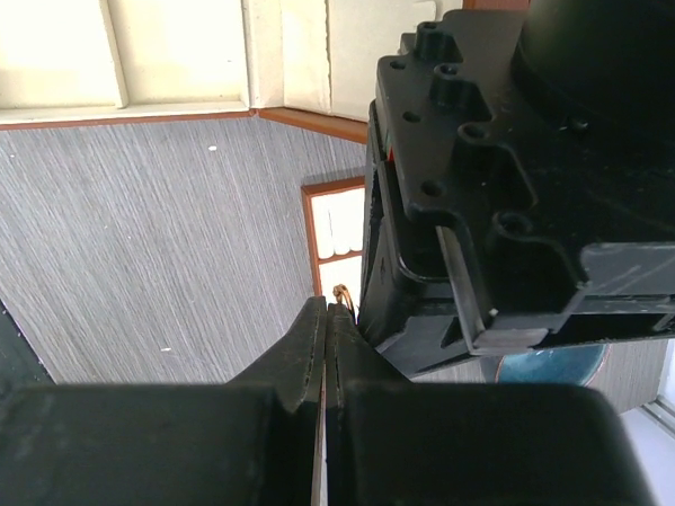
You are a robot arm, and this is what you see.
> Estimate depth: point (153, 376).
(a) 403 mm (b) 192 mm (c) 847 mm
a
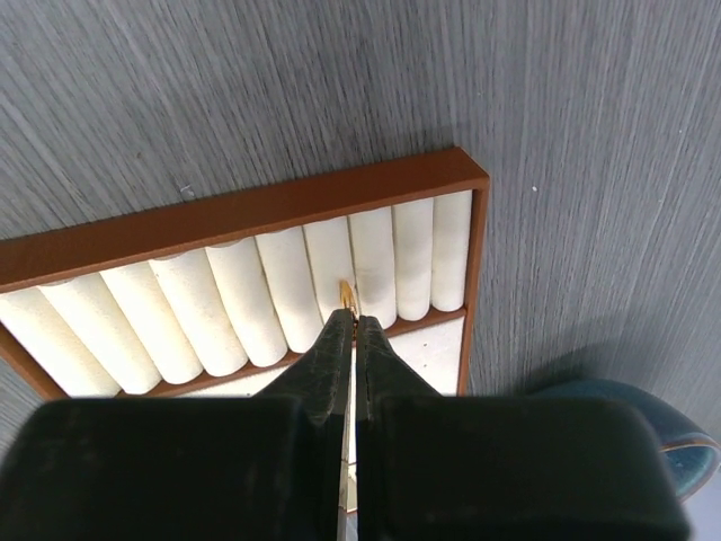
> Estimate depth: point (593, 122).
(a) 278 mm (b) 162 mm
b
